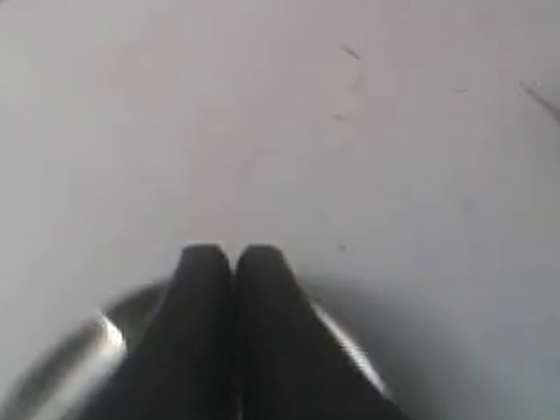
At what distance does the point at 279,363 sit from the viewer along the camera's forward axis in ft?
0.285

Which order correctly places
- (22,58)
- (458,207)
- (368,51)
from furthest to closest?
(22,58) → (368,51) → (458,207)

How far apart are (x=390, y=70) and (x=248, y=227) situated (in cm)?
10.0

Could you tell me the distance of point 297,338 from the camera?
0.091 m

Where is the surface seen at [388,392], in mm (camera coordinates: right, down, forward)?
(38, 64, 332)

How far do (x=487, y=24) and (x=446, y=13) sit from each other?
0.026 meters

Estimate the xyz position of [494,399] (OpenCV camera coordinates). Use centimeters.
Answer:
(6.9, 6.0, 30.7)

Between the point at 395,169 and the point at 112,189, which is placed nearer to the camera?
the point at 395,169

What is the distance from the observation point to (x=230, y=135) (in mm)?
471

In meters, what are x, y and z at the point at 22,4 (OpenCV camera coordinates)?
(-0.234, -0.186, 0.777)

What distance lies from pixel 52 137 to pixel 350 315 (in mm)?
315

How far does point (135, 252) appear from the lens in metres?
0.469

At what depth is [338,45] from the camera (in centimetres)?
45.2

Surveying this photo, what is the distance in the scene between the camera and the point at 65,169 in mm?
562

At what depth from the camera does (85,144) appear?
566 millimetres

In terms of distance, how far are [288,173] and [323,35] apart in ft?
0.284

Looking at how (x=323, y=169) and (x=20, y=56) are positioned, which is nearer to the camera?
(x=323, y=169)

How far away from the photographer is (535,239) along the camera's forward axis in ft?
1.069

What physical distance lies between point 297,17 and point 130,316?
0.189 metres

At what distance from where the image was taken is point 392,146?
0.393m

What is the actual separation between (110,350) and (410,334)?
15.4 cm

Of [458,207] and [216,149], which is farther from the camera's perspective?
[216,149]

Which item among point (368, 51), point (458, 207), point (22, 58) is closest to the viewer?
point (458, 207)
